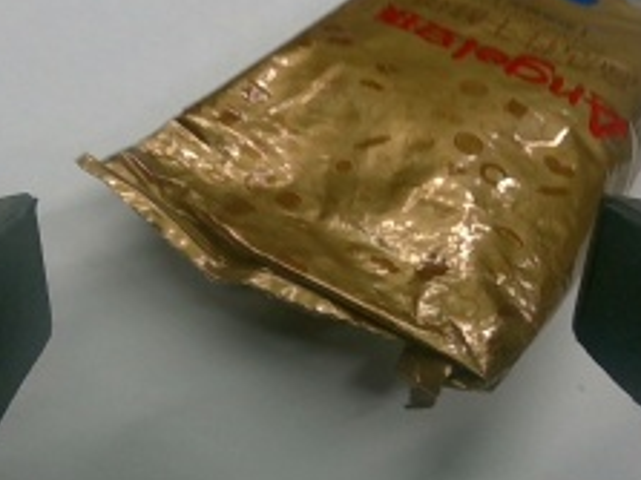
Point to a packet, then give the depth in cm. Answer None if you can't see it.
(438,171), 12.3 centimetres

